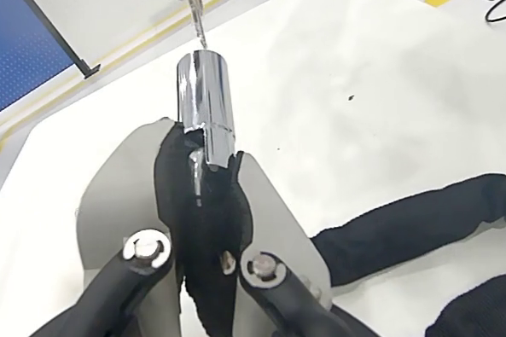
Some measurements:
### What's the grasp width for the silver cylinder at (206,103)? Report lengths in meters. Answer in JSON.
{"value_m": 0.017}

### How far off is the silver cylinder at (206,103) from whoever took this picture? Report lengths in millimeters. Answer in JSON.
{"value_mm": 129}

